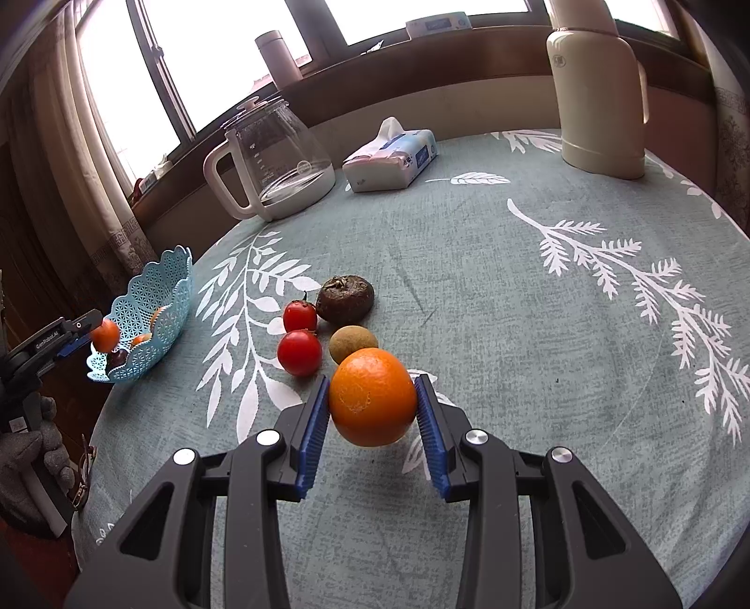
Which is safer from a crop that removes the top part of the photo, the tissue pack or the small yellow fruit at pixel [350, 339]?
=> the small yellow fruit
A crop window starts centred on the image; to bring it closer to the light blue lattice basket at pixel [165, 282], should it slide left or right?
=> left
